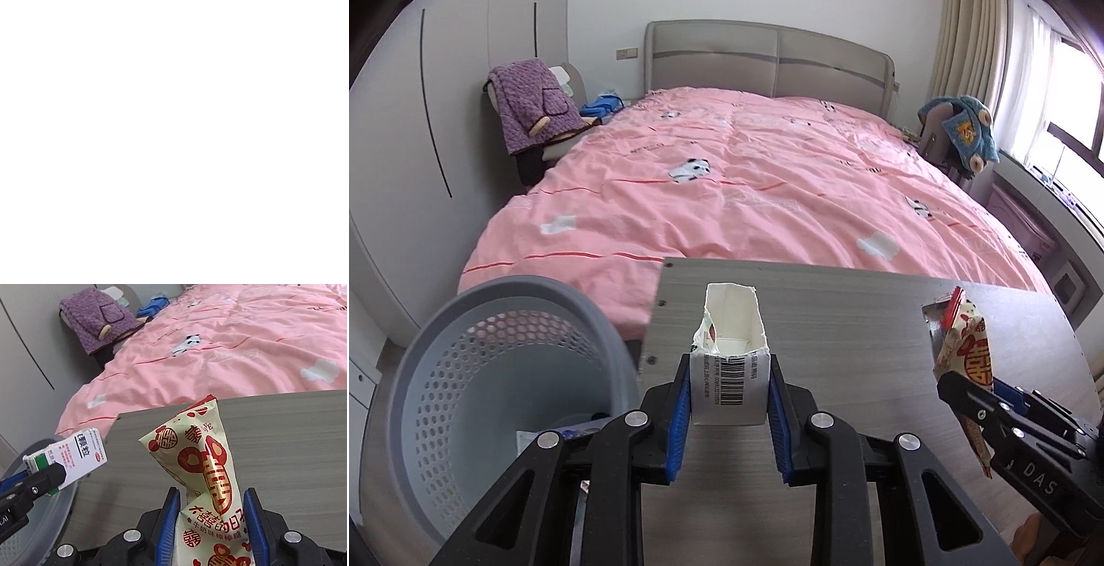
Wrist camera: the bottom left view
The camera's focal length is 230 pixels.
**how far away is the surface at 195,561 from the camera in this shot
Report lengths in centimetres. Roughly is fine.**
About 9cm.

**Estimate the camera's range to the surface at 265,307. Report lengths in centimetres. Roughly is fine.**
About 70cm.

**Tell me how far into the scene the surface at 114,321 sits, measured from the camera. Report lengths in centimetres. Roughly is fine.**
About 141cm.

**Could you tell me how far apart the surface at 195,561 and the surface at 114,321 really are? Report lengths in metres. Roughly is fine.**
About 1.58m.

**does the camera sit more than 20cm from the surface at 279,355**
Yes.

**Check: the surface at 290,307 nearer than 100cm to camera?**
Yes.

